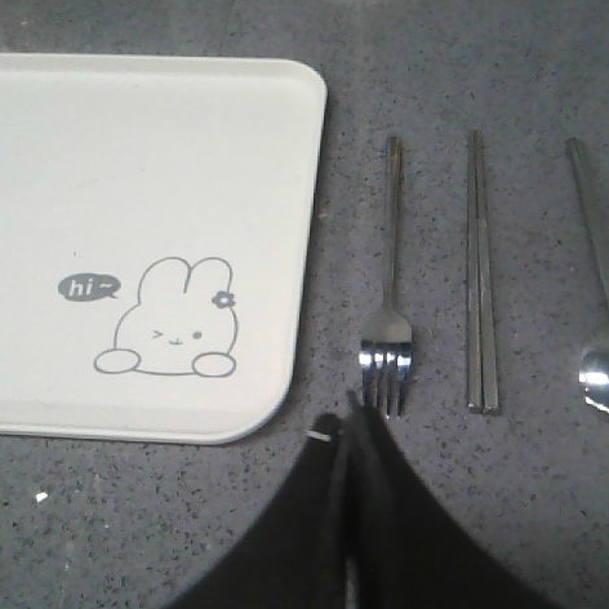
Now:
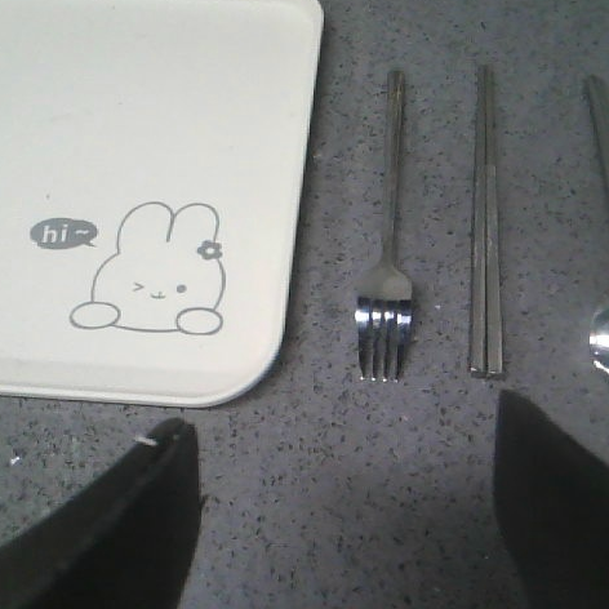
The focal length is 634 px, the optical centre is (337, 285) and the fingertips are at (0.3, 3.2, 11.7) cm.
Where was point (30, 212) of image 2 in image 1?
[58, 268]
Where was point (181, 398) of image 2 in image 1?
[196, 435]
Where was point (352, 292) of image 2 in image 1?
[356, 335]
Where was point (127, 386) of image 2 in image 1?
[146, 426]
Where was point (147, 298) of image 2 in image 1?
[166, 344]
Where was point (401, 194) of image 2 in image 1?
[400, 246]
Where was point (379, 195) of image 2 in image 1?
[380, 247]
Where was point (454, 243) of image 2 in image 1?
[450, 289]
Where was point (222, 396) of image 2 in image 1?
[235, 434]
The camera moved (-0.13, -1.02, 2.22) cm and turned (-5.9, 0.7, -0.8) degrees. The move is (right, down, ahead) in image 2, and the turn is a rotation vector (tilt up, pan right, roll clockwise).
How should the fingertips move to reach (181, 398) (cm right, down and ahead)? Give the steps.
Match in image 1: (196, 435)
Lens distortion: small
With the camera's turn undone = (196, 435) rotated by (5.9, -0.7, 0.8) degrees = (189, 366)
Parallax in y = 366 - 398 = -32 px
Pixels from centre = 366 - 285 = 81 px
Depth = (focal length × move down - pixels from centre × move ahead) / parallax = (634 × (-1.02) - 81 × 2.22) / (-32) = (-646.68 - 179.82) / (-32) = -826.5 / (-32) = 25.8 cm
Right of the camera = (x - centre x) × depth / focal length = (181 - 337) × 25.8 / 634 = -6.3 cm
Down from the camera = (y - centre y) × depth / focal length = (398 - 285) × 25.8 / 634 = 4.6 cm
From the fingertips = (right, down, depth) - fingertips = (-6.3, 4.6, 25.8) - (0.3, 3.2, 11.7) = (-6.6, 1.4, 14.1) cm
Is that point where the fingertips would close? no
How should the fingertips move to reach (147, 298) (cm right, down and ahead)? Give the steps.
Match in image 1: (166, 344)
Lens distortion: small
With the camera's turn undone = (166, 344) rotated by (5.9, -0.7, 0.8) degrees = (158, 276)
Parallax in y = 276 - 298 = -22 px
Pixels from centre = 276 - 285 = -9 px
Depth = (focal length × move down - pixels from centre × move ahead) / parallax = (634 × (-1.02) - (-9) × 2.22) / (-22) = (-646.68 - (-19.98)) / (-22) = -626.7 / (-22) = 28.5 cm
Right of the camera = (x - centre x) × depth / focal length = (147 - 337) × 28.5 / 634 = -8.5 cm
Down from the camera = (y - centre y) × depth / focal length = (298 - 285) × 28.5 / 634 = 0.6 cm
From the fingertips = (right, down, depth) - fingertips = (-8.5, 0.6, 28.5) - (0.3, 3.2, 11.7) = (-8.8, -2.6, 16.8) cm
Is that point where the fingertips would close? no
